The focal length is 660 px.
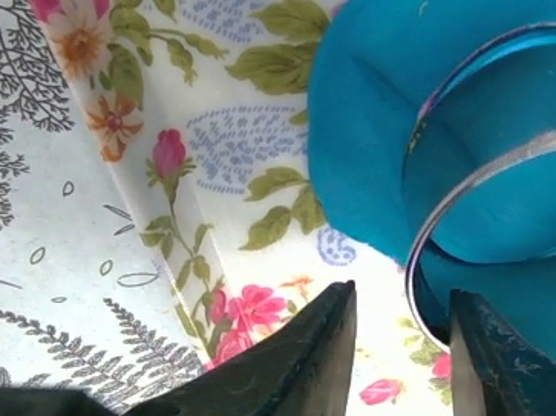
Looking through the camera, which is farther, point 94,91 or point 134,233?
point 134,233

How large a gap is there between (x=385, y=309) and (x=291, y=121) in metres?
0.067

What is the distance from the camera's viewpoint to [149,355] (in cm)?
19.4

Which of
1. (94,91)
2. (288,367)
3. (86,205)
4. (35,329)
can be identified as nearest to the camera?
(288,367)

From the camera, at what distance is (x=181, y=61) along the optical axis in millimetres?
142

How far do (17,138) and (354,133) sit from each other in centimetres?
7.2

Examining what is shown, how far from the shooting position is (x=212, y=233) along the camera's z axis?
0.549 feet

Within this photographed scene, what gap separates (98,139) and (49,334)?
0.241ft

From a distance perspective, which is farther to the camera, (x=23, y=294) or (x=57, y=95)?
(x=23, y=294)

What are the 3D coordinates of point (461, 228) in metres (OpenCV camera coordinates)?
(0.047, 0.005, 0.164)

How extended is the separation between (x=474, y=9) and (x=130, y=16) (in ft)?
0.225

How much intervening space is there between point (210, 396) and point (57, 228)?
0.306 ft

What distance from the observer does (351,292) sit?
15.3cm

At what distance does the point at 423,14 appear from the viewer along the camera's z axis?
134 millimetres

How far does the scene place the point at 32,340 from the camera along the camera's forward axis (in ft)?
0.613

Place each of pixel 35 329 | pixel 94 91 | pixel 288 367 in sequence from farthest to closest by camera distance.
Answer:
1. pixel 35 329
2. pixel 94 91
3. pixel 288 367

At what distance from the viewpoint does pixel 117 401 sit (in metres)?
0.203

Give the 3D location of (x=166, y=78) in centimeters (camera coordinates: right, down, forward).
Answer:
(-2.2, -2.7, 14.4)

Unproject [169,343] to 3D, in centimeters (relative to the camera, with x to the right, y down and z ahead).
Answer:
(-2.9, 3.8, 19.2)

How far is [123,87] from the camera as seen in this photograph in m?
0.137

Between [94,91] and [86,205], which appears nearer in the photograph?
[94,91]

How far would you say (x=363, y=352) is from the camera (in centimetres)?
19.8

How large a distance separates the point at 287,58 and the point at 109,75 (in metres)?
0.035
